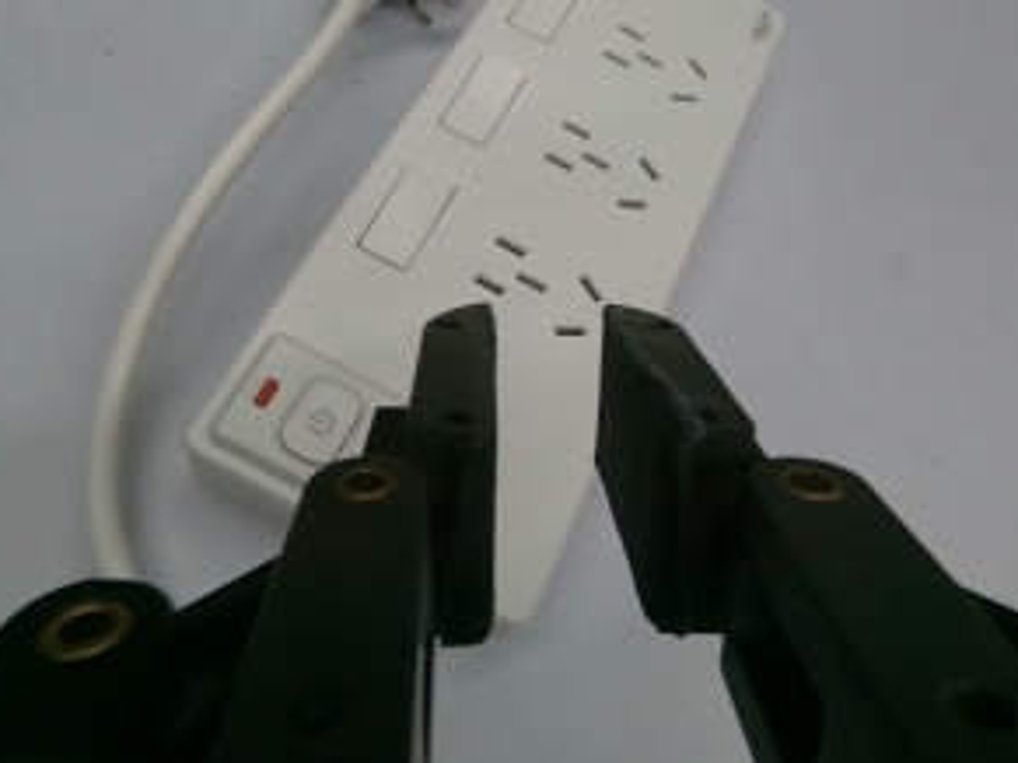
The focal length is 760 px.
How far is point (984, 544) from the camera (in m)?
0.224
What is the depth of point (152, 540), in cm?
17.6
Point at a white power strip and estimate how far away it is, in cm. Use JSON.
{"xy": [526, 243], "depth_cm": 19.8}
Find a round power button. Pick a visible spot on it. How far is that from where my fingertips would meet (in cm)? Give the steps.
Where the fingertips would meet: pixel (564, 378), depth ≈ 11.2 cm
Round power button: pixel (320, 418), depth ≈ 16.8 cm
Forward = object depth − fingertip depth = 16.8 − 11.2 = 5.6 cm
Right of the fingertips ≈ -4.9 cm
Down from the fingertips ≈ 1.0 cm
Distance = √(forward² + right² + down²) = √(5.6² + (-4.9)² + 1.0²) = 7.5 cm
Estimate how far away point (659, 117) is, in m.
0.223
